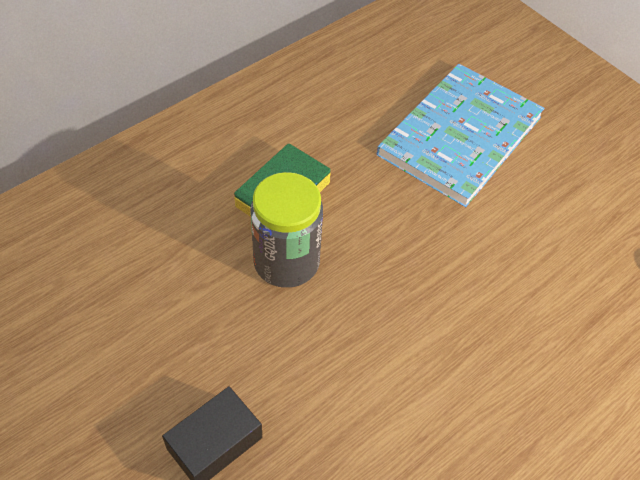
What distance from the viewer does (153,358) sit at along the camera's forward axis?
82.8 centimetres

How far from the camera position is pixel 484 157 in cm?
98.4

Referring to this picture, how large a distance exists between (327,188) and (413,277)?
0.528ft

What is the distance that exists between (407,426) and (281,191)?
0.894 feet

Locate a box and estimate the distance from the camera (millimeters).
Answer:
[213,436], 742 millimeters

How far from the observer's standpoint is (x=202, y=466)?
725mm

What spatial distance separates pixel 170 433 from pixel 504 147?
0.544 m

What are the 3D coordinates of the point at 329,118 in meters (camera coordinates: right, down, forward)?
(0.013, -0.161, 1.036)

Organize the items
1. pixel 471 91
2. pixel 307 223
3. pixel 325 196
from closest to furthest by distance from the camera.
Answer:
pixel 307 223 → pixel 325 196 → pixel 471 91

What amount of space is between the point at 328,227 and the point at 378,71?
27.9 cm

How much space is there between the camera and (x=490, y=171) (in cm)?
97.1

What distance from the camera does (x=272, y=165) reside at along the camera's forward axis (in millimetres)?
951

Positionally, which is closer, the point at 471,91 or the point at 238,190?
the point at 238,190

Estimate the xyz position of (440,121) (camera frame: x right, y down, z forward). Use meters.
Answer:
(0.157, -0.154, 1.016)

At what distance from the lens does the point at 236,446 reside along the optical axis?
2.443ft

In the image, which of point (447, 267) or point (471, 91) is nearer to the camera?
point (447, 267)

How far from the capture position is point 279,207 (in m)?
0.796

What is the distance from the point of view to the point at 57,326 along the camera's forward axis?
845 millimetres
